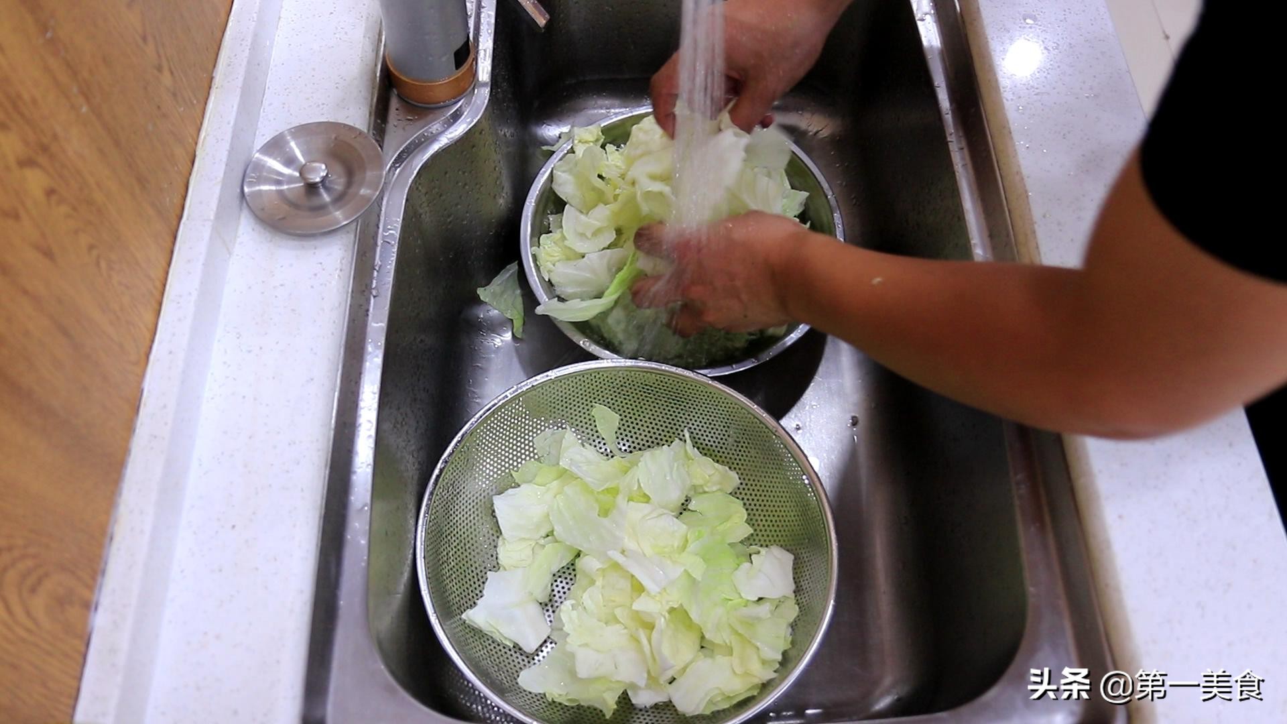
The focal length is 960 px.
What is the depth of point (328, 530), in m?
0.512
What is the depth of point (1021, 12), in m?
0.657
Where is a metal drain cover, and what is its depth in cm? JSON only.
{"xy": [314, 177], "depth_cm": 58.1}
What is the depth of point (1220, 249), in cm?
35.2
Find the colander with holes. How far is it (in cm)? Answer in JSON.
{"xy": [643, 426], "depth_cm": 66.7}
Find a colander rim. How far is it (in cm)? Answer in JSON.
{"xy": [547, 286], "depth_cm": 70.1}
